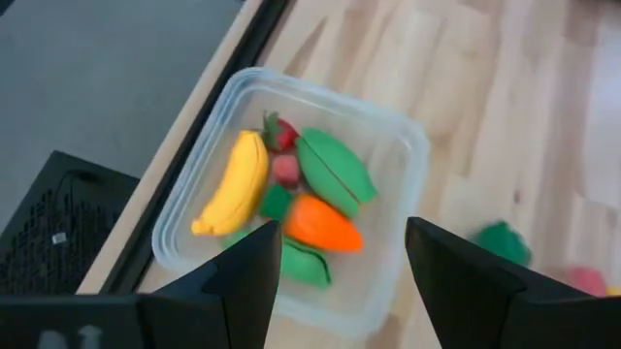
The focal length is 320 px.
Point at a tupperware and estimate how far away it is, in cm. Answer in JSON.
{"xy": [290, 194], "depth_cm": 26.4}
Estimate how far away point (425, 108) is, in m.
0.334
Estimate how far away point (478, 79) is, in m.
0.349
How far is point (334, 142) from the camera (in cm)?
26.8
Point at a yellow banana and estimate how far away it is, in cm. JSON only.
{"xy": [235, 182], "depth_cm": 26.0}
